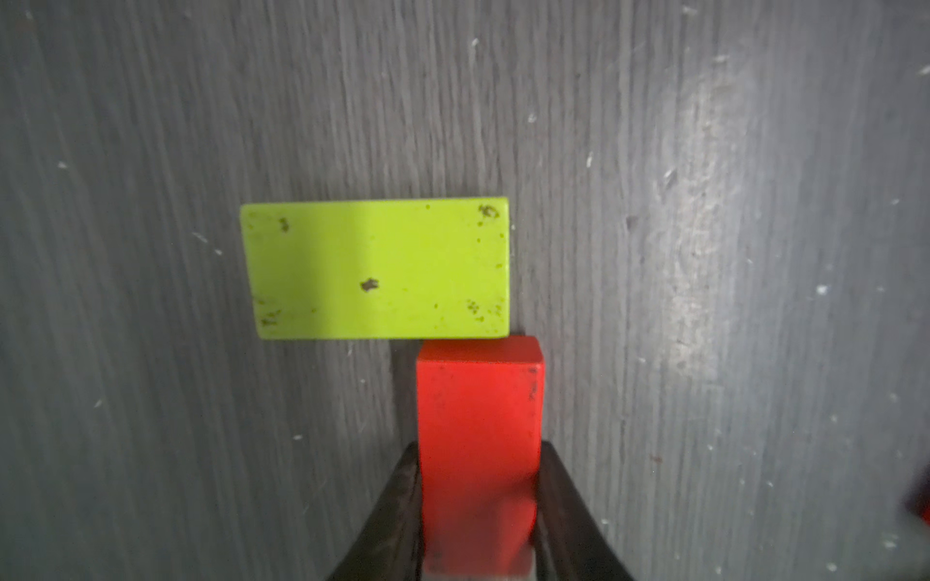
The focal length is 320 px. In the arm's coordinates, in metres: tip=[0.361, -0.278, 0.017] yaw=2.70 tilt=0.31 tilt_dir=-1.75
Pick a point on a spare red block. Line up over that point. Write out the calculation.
Spare red block: pixel (478, 397)
Going straight down, the gripper lands at: (474, 462)
Offset right in the picture ≈ 0.002 m
Offset up in the picture ≈ 0.029 m
Picture right, in the arm's axes = (cos(yaw), sin(yaw)) = (cos(2.70), sin(2.70)) = (-0.904, 0.427)
Picture up, in the arm's axes = (-sin(yaw), cos(yaw)) = (-0.427, -0.904)
Move = offset right × picture right + offset up × picture up = 0.002 × (-0.904, 0.427) + 0.029 × (-0.427, -0.904) = (-0.014, -0.025) m
Goal = tip + move = (0.361, -0.278) + (-0.014, -0.025) = (0.347, -0.303) m
Distance to move = √((-0.014)² + (-0.025)²) = 0.029 m
Lined up before the move (within 0.02 m)? 0.029 ≥ 0.02, so no
